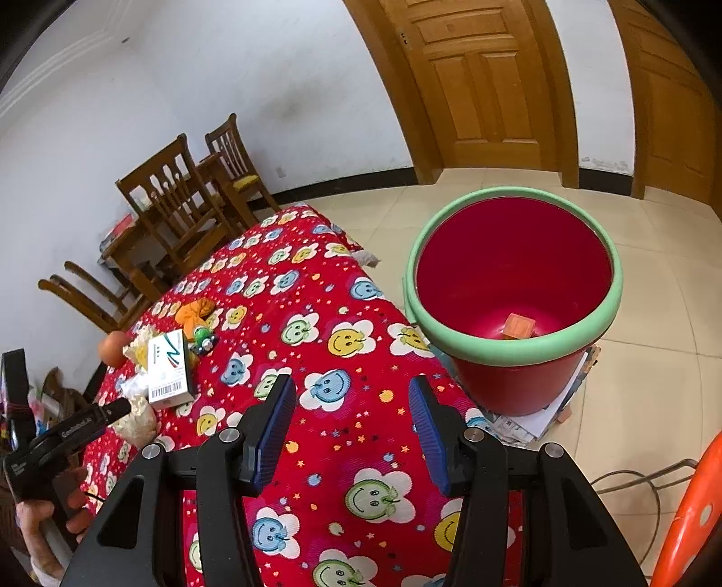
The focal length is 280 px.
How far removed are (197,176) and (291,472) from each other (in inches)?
55.56

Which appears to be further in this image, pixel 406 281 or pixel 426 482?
pixel 406 281

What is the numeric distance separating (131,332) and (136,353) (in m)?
0.300

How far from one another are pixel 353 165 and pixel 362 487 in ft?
6.276

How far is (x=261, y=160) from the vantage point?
201.3 centimetres

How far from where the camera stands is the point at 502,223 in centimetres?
33.5

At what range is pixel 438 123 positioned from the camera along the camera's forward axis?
1.400 meters

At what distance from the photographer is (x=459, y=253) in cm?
36.6

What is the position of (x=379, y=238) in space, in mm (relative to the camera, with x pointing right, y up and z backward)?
(124, 353, -1364)

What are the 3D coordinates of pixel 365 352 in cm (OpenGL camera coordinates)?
(0.8, -3.2, -20.3)

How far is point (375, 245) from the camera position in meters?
1.333

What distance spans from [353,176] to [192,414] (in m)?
1.869

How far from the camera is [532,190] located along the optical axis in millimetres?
279

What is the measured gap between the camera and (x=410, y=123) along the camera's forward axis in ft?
4.243

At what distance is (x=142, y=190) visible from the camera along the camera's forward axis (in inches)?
36.80

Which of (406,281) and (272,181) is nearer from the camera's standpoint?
(406,281)

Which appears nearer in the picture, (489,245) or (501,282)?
(489,245)
